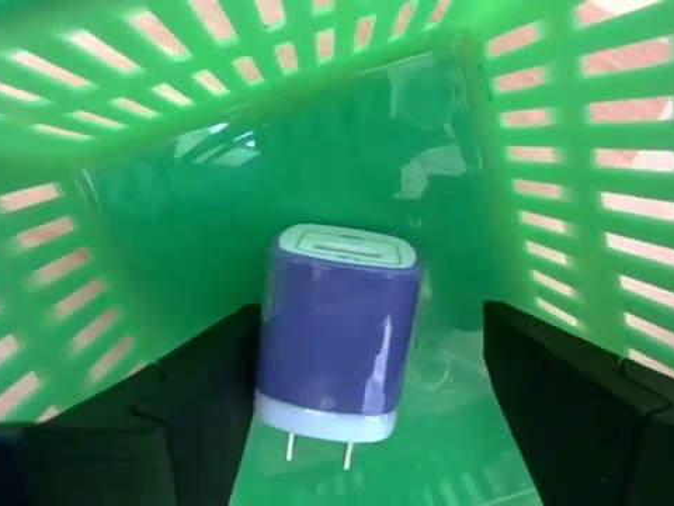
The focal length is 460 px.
From the camera's point of view, how much farther is point (417, 357) than point (374, 107)?
1) 12.2 centimetres 2) 3.7 centimetres 3) 6.8 centimetres 4) 2.1 centimetres
4) 2.1 centimetres
From the camera's point of view, how much farther is point (257, 475) than point (601, 264)?
1) 1.9 centimetres 2) 1.0 centimetres 3) 0.5 centimetres 4) 3.8 centimetres
4) 3.8 centimetres
What's the depth to point (362, 415)?
1) 8.4 centimetres 2) 15.9 centimetres
1) 8.4 centimetres
Estimate the true distance between point (601, 264) and point (417, 357).
1) 4.9 centimetres 2) 3.0 centimetres
1) 4.9 centimetres
Can you estimate how far point (586, 346) is from point (257, 475)?
1) 16.9 centimetres 2) 4.7 centimetres 3) 8.9 centimetres 4) 2.5 centimetres
3) 8.9 centimetres
How much distance separates the camera from point (586, 346)?
1) 3.7 centimetres 2) 7.9 centimetres
2) 7.9 centimetres
